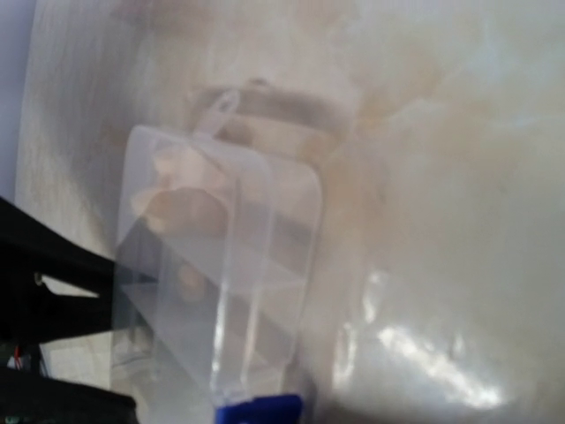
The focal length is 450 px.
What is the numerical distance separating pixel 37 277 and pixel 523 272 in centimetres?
17.4

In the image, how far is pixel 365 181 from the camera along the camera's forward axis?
0.085 m

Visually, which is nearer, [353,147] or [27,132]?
[353,147]

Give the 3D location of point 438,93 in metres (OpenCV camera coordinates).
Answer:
(0.027, -0.020, 0.072)

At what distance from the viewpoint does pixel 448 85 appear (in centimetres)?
7.1

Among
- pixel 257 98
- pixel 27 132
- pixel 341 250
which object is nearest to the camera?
pixel 341 250

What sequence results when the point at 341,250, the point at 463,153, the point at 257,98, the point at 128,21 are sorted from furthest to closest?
1. the point at 128,21
2. the point at 257,98
3. the point at 341,250
4. the point at 463,153

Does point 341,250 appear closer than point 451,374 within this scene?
No

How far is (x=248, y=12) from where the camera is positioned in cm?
11.8

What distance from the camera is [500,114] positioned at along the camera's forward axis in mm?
64

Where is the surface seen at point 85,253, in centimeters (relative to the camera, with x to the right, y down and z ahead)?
(-6.5, 1.4, 14.5)

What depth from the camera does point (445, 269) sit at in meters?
0.072

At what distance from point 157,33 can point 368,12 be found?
11.3cm

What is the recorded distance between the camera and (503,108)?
6.3cm

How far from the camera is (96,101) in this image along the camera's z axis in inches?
9.33

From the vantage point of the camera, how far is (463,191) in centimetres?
6.9

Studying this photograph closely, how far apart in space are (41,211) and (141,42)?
26.5 cm

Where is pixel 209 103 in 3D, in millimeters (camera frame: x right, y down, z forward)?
(-21, -33, 134)

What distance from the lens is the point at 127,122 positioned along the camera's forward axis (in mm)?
193

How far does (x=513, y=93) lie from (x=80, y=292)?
263 mm

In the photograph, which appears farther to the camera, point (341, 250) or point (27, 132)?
point (27, 132)

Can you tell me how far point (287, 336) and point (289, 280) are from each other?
13 millimetres

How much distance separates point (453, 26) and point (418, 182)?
27 mm
